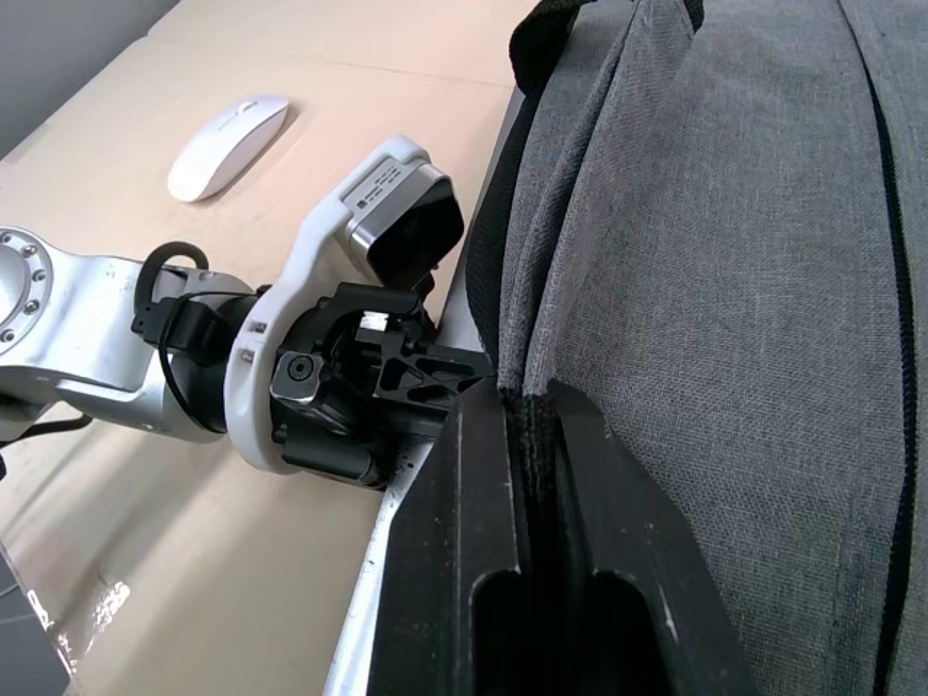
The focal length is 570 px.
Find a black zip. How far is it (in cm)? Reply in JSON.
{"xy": [901, 554], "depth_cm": 8.8}
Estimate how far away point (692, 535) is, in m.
0.063
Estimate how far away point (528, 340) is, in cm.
8.9
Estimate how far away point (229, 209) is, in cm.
38.3
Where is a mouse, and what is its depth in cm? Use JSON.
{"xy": [234, 138], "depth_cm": 41.1}
